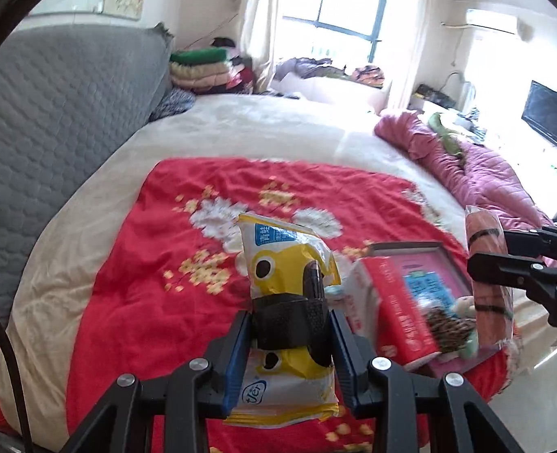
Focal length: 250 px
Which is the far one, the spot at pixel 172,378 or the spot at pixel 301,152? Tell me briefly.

Farther: the spot at pixel 301,152

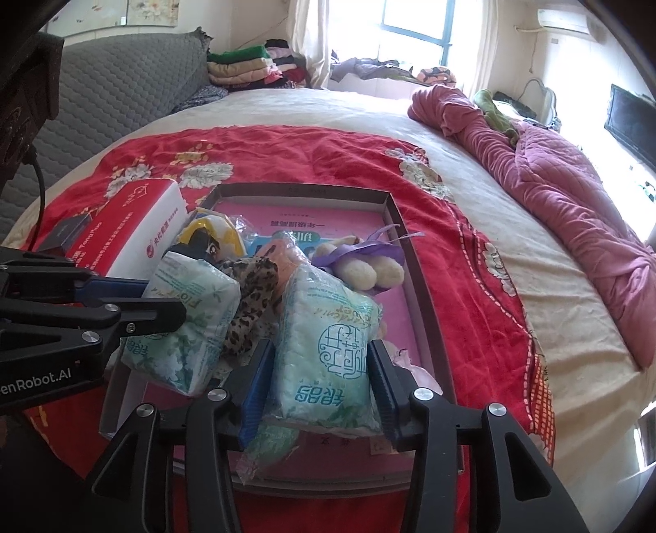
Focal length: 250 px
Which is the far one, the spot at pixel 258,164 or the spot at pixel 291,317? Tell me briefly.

Farther: the spot at pixel 258,164

